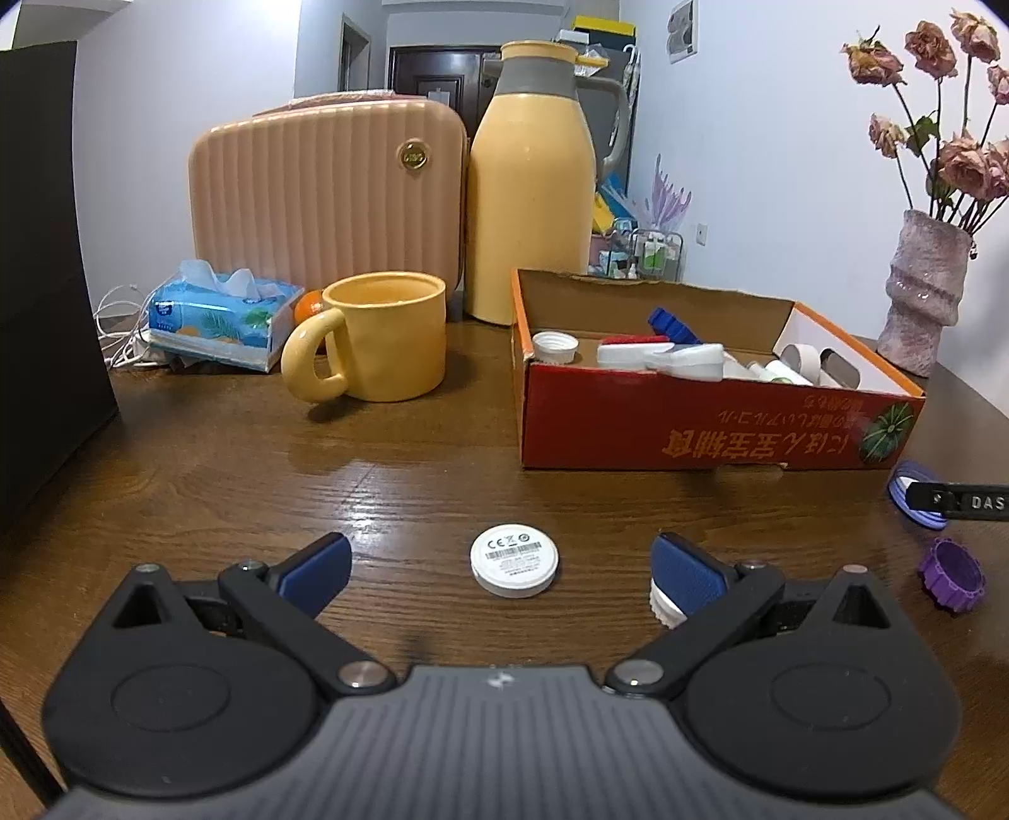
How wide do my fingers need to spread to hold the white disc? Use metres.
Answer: 0.04
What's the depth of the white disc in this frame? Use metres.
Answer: 0.21
